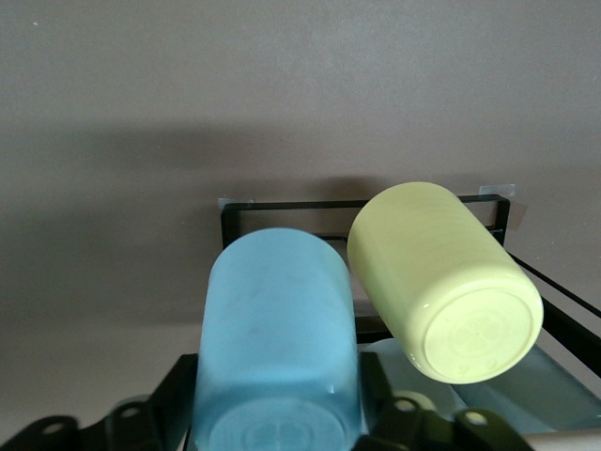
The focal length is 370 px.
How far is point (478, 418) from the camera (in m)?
0.10
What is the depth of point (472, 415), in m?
0.10
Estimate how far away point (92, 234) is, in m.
0.28
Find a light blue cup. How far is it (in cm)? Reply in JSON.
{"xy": [278, 384], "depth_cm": 12.0}
